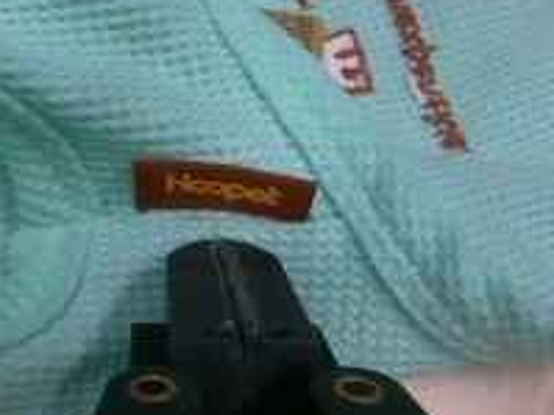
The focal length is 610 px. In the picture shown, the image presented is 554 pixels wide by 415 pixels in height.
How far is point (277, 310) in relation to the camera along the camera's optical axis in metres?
0.082

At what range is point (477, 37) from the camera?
0.501 ft

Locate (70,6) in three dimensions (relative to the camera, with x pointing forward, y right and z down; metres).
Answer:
(0.105, -0.036, -0.036)

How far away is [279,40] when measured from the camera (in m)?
0.110

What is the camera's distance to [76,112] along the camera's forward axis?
0.341ft

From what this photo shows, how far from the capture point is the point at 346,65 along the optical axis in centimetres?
14.0

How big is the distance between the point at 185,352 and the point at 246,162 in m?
0.050

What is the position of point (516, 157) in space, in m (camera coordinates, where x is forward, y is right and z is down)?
(0.144, 0.051, -0.010)

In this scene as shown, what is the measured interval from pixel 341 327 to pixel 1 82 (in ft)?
0.228

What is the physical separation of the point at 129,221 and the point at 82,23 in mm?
38

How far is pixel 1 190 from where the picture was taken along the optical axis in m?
0.095

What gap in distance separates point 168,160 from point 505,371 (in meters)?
0.078

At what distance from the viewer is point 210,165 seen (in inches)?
4.44

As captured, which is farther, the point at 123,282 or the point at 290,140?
the point at 290,140

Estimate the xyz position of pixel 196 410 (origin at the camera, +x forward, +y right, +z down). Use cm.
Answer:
(6.3, -0.9, 2.2)

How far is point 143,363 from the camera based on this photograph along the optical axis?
7.8cm

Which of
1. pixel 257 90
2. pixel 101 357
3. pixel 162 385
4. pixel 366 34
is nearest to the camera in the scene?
pixel 162 385

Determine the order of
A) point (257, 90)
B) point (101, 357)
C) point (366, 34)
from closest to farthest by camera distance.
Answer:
point (101, 357)
point (257, 90)
point (366, 34)

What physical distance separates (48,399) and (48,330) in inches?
0.41

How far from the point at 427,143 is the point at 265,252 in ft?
0.182

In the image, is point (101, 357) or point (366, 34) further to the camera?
point (366, 34)

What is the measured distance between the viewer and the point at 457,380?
123 mm
